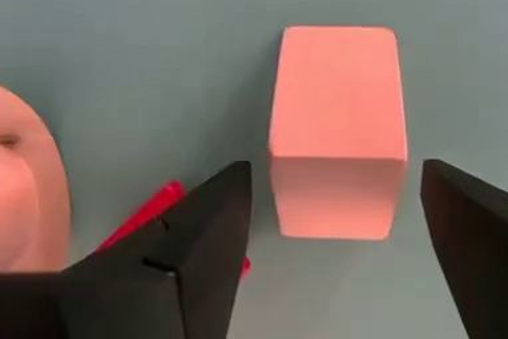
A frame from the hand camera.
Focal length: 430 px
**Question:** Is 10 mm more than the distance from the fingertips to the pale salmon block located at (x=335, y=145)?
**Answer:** no

